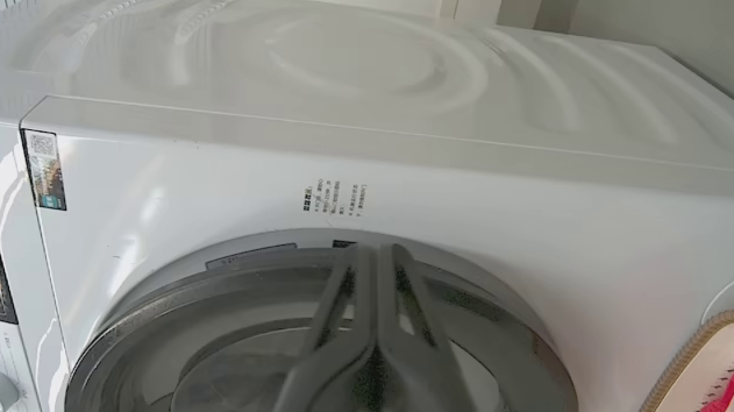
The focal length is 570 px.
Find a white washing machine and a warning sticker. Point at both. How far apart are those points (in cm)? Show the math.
White washing machine: at (143, 147), depth: about 43.7 cm
Warning sticker: at (335, 196), depth: about 45.1 cm
Gap in the image plane: about 15.1 cm
Depth gap = 45.1 - 43.7 = 1.4 cm
Straight-line distance = sqrt(gap in the image plane^2 + depth gap^2) = sqrt(15.1^2 + 1.4^2) = 15.2 cm
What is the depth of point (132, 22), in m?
0.653
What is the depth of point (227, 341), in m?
0.500
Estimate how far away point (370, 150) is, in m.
0.460
